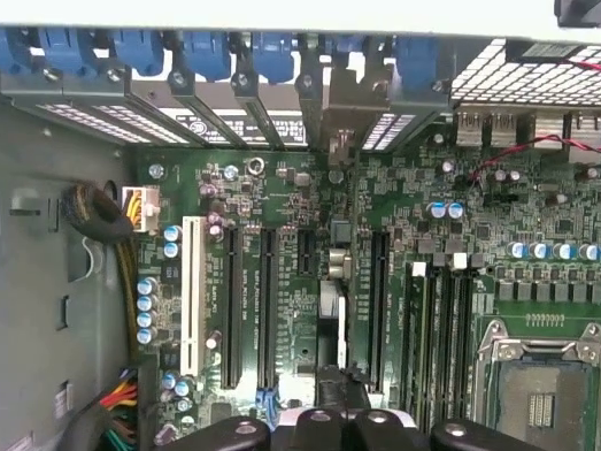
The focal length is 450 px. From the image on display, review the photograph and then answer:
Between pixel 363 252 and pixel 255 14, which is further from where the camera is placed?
pixel 363 252

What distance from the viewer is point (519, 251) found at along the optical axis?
0.790 ft

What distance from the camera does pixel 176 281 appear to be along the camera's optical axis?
0.253m

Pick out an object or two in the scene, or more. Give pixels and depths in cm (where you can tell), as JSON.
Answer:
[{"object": "gpu", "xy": [332, 314]}, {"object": "processor socket", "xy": [539, 391], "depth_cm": 24.6}]

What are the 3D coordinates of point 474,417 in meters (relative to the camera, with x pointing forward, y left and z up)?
(0.248, -0.098, -0.109)

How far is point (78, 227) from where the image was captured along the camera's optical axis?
0.638 feet

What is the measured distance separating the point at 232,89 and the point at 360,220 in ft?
0.414

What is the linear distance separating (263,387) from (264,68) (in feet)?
0.598

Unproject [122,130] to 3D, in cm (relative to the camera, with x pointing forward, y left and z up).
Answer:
(20.9, 8.1, 4.3)

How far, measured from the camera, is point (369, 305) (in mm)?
251

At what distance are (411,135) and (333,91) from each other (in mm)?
75

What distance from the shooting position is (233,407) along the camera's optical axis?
255 mm

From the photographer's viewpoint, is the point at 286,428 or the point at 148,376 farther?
the point at 148,376

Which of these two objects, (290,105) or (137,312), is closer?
(290,105)

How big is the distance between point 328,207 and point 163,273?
98 millimetres

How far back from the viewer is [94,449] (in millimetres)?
203

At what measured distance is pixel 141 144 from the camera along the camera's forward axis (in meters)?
0.245

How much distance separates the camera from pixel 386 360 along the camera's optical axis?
0.251 metres
